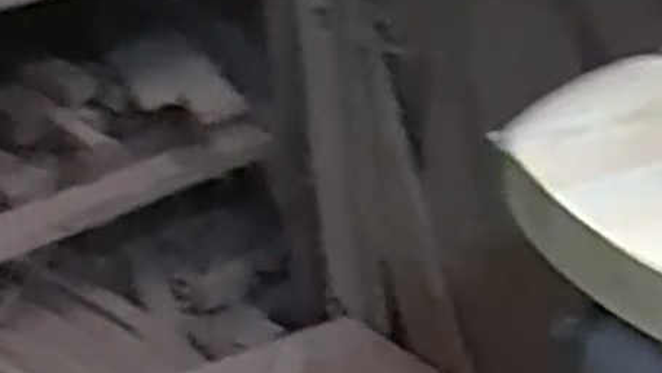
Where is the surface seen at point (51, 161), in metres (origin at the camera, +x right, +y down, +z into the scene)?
(-0.374, -0.032, 1.575)

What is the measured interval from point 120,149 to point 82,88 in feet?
0.341

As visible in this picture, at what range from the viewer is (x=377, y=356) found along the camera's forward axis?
161.2cm

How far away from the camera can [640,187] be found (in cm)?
63.1

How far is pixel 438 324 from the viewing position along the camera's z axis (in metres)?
1.773

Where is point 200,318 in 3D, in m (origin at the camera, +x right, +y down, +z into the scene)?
(-0.218, 0.222, 1.899)

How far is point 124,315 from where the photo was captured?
1688 mm

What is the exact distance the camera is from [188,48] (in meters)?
1.542

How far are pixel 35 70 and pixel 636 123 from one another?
0.986m

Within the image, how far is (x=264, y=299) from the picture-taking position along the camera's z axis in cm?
188.2

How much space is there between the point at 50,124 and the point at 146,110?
0.135 metres

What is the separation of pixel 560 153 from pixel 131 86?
1008 millimetres

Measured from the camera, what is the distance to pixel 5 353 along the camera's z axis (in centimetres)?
159.0

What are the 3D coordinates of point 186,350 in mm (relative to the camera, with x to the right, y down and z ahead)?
(-209, 240, 1654)

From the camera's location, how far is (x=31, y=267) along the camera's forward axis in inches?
64.79

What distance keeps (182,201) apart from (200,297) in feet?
0.605

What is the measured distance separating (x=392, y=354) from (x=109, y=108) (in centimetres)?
52.3

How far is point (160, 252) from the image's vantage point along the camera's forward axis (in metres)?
1.862
